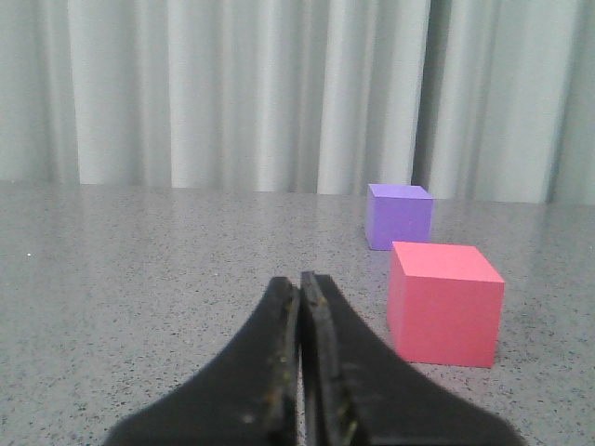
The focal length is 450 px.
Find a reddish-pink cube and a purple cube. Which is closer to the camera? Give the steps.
Reddish-pink cube: pixel (444, 287), depth ≈ 28.3 cm
Purple cube: pixel (400, 208), depth ≈ 47.7 cm
Comparison: 28.3 < 47.7
Closer: reddish-pink cube
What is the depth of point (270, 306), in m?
0.101
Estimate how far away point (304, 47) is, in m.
0.703
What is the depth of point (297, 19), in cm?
68.6
